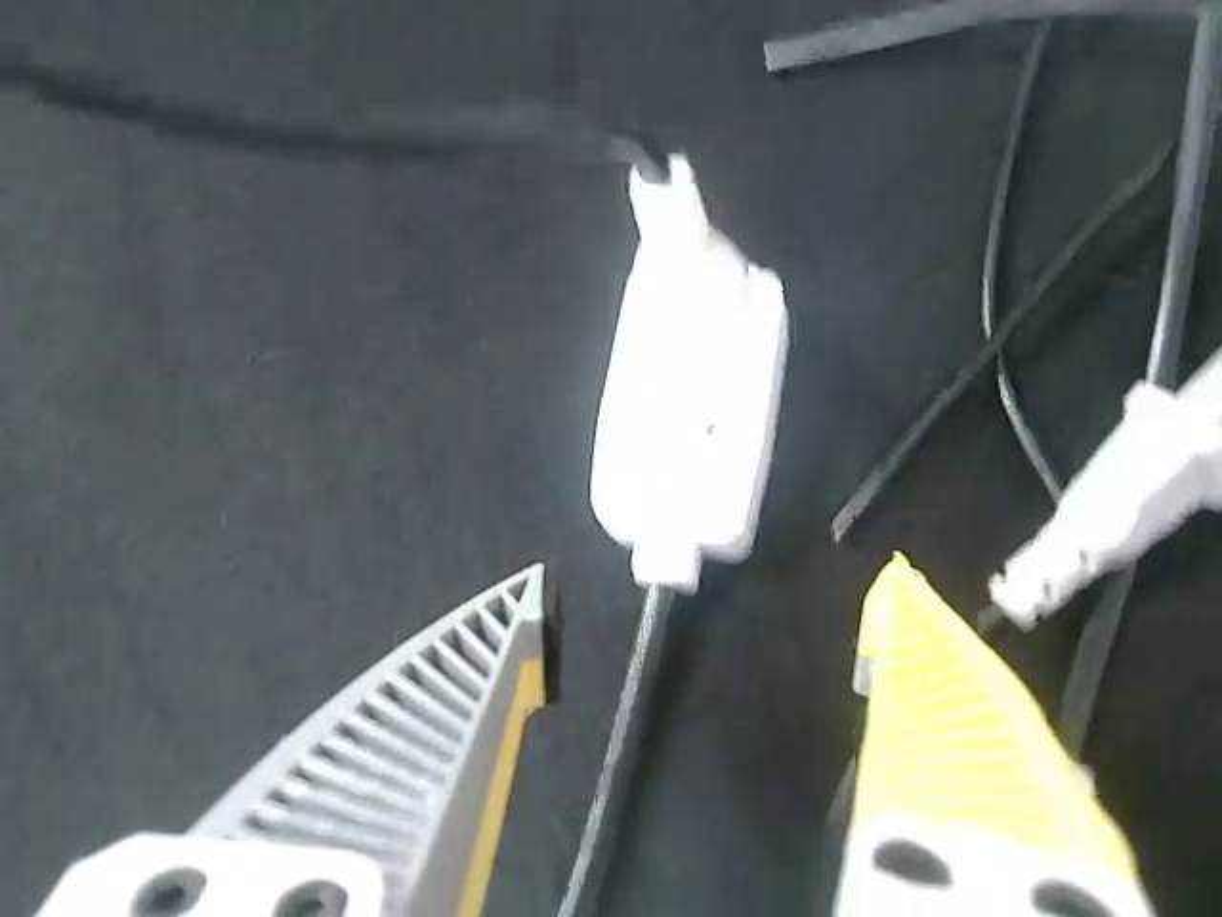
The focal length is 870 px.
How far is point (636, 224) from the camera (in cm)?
20.1
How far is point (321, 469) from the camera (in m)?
0.198
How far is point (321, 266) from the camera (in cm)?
22.0
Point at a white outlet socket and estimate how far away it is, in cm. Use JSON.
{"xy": [688, 413], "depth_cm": 15.7}
